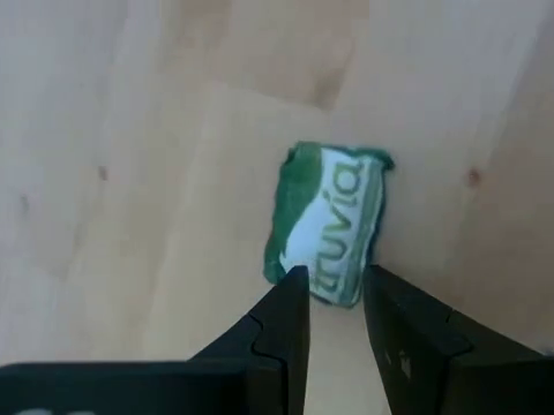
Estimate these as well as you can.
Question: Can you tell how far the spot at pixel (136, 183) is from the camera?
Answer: ~14.3 cm

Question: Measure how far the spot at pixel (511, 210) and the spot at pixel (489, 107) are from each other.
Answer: ~2.7 cm

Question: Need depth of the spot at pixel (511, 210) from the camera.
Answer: ~9.2 cm

